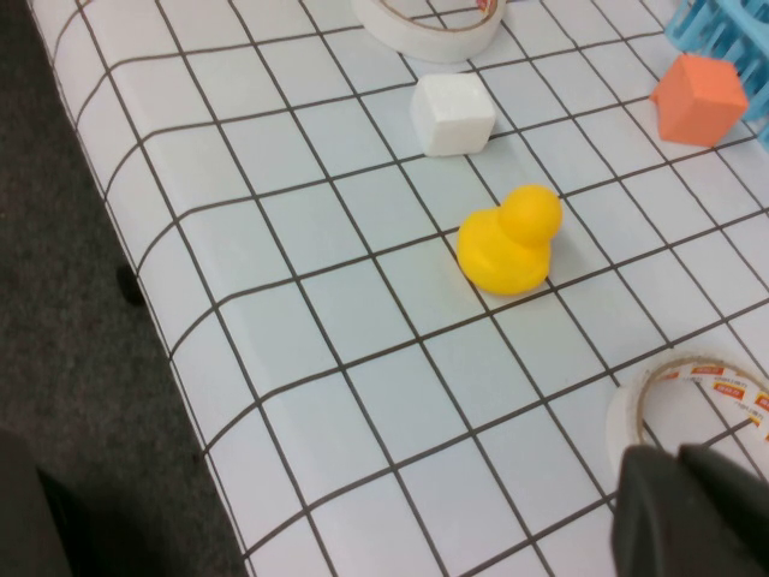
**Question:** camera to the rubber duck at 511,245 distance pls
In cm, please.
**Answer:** From where the picture was taken, the rubber duck at 511,245 is about 35 cm away.

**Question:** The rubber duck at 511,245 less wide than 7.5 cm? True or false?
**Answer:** True.

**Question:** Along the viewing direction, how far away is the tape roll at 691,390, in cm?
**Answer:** From the viewpoint of this photo, the tape roll at 691,390 is 35 cm away.

